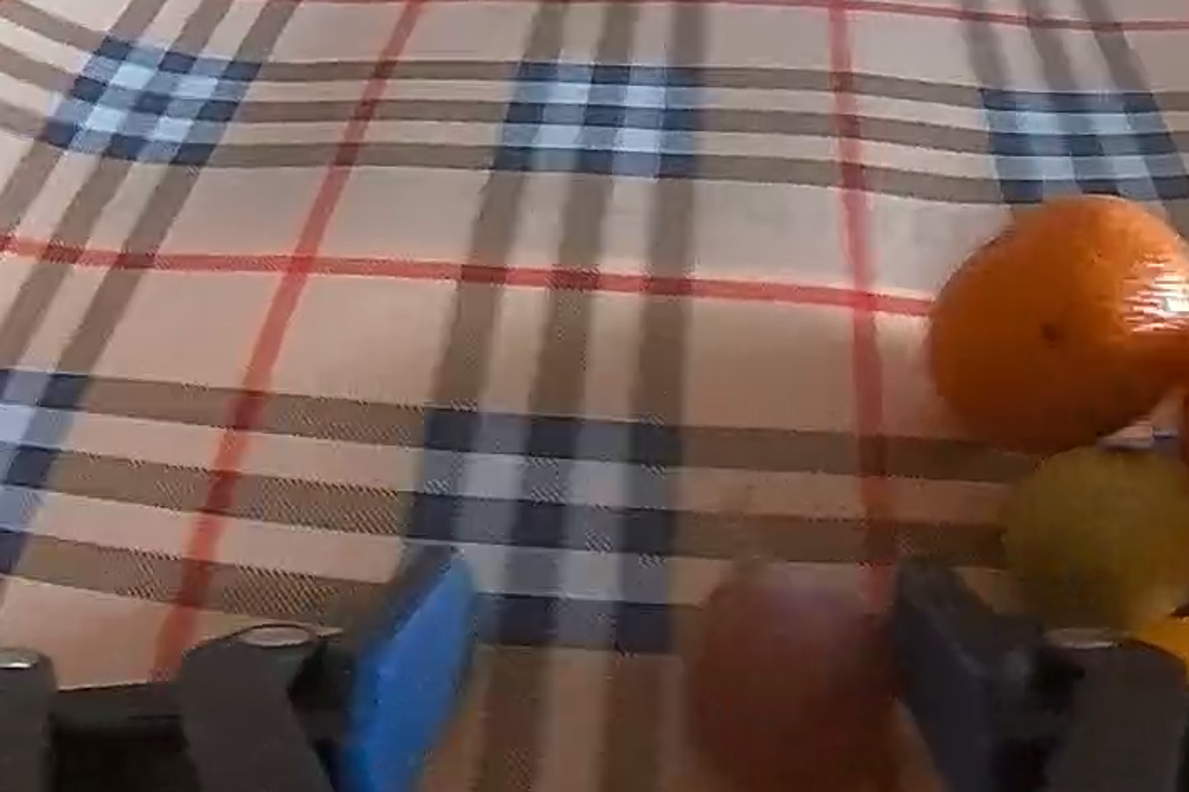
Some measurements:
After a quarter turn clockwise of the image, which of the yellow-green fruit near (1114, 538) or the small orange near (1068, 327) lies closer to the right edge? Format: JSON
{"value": "the small orange"}
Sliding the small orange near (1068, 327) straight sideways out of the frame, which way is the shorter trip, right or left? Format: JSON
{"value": "right"}
